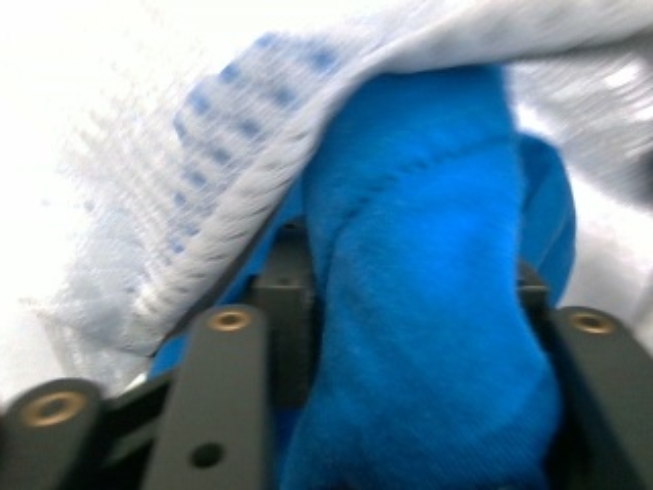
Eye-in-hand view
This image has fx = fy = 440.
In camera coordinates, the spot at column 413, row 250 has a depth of 2.8 inches.
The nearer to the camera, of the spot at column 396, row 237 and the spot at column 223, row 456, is the spot at column 223, row 456.
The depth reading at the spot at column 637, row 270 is 7.8 inches.
